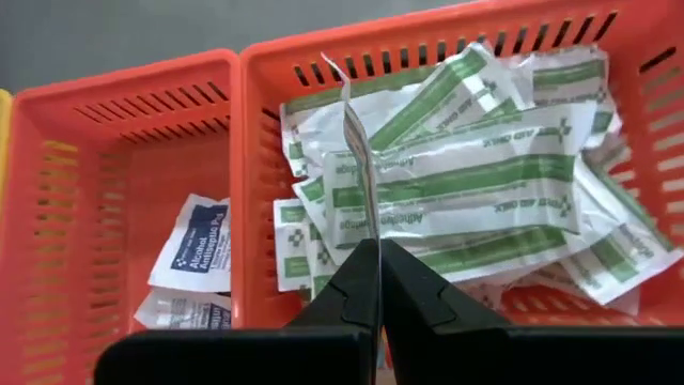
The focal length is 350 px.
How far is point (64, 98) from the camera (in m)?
0.149
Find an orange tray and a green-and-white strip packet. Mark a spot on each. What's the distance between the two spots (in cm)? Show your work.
Orange tray: at (378, 47), depth ≈ 12.3 cm
Green-and-white strip packet: at (635, 252), depth ≈ 10.8 cm
Offset across the image ≈ 10.6 cm
Depth offset = 12.3 − 10.8 = 1.5 cm
Total distance = √(offset across the image² + depth offset²) = √(10.6² + 1.5²) = 10.7 cm
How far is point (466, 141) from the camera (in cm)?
10.9
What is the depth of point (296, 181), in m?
0.137
